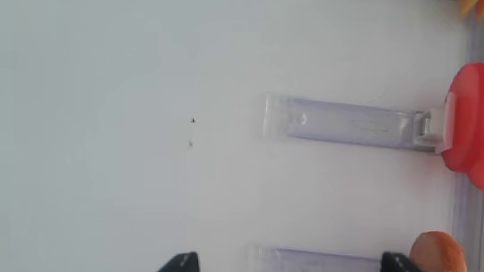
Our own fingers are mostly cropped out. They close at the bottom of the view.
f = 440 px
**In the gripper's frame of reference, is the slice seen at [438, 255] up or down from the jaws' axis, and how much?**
Go 8.7 cm down.

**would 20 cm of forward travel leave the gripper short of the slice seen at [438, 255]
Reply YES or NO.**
NO

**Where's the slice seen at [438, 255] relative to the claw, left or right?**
Right, I think.

